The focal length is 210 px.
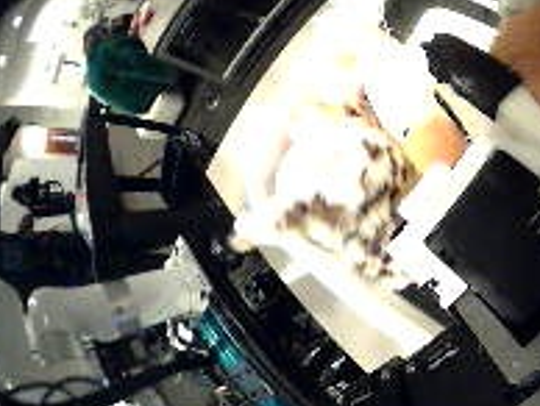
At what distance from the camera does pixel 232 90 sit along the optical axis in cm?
144.6

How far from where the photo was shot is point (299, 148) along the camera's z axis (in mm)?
109

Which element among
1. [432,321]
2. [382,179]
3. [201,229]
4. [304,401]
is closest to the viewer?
[382,179]

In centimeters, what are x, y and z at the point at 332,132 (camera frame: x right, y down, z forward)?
(3.0, -3.6, 9.8)

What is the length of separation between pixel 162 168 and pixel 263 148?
1353 mm

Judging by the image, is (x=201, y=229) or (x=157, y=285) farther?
(x=201, y=229)

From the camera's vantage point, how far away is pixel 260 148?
19.2 cm

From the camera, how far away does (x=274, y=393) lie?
0.296 m

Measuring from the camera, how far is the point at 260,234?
0.318 ft

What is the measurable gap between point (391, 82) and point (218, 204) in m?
0.740

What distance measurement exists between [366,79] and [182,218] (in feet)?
1.998

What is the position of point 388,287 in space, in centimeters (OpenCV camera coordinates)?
(9.5, 7.2, 14.6)

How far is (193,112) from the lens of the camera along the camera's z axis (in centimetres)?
177.9

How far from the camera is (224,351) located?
0.376 metres

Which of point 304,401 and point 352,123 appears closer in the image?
point 352,123

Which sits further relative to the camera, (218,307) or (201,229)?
(201,229)

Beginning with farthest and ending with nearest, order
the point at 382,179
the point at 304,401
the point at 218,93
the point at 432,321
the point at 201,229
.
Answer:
the point at 218,93 → the point at 201,229 → the point at 304,401 → the point at 432,321 → the point at 382,179

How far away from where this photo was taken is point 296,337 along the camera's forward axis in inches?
27.18

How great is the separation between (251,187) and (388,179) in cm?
13.3

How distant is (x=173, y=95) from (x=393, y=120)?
2.028 metres

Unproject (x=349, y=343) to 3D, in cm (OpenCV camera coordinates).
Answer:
(11.1, 22.1, 26.8)

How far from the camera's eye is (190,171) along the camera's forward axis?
49.43 inches

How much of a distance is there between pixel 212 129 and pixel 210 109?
0.187m
